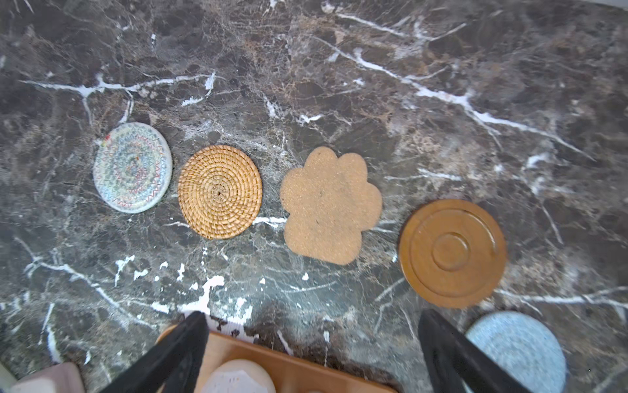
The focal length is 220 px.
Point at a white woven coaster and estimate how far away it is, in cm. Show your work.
Position in the image: (132, 166)
Edges: (121, 211), (145, 124)
Apparent size = √((145 - 121)² + (211 - 124)²) = 90 px
True size ≈ 10.7 cm
Distance = focal length × true size / apparent size = 220 × 10.7 / 90 = 26.2 cm
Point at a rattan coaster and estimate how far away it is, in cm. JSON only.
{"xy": [220, 192], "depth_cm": 26.8}
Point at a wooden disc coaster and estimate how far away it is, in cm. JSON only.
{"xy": [451, 253], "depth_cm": 23.9}
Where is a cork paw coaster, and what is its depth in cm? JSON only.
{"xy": [331, 205], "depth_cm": 25.3}
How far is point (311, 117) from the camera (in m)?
0.26
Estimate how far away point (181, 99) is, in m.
0.28
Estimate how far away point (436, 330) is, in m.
0.08
